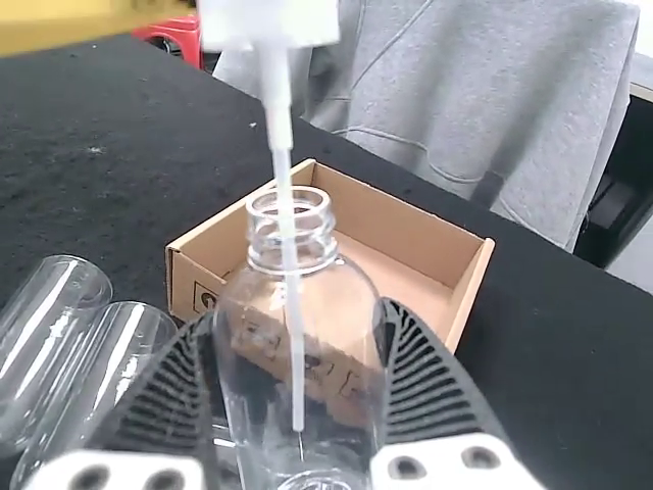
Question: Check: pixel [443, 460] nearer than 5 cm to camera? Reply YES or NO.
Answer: NO

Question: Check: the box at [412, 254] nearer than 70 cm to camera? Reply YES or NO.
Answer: YES

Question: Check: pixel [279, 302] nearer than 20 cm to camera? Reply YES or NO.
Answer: YES

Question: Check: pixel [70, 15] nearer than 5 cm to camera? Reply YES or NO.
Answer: NO

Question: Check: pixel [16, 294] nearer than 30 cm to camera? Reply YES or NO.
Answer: YES

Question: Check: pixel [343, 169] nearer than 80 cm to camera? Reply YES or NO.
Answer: YES

